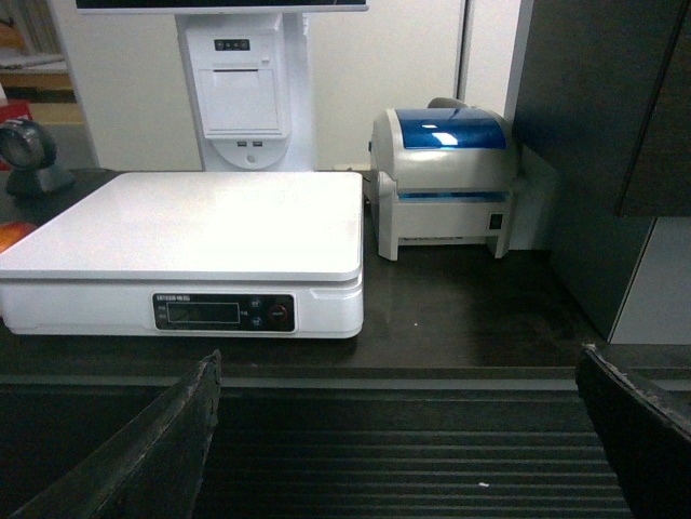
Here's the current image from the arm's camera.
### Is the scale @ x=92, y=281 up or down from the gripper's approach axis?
It's down in the gripper's frame.

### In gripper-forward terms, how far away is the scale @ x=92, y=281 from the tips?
Approx. 10.2 in.

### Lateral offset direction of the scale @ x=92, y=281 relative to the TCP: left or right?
Left for the scale @ x=92, y=281.

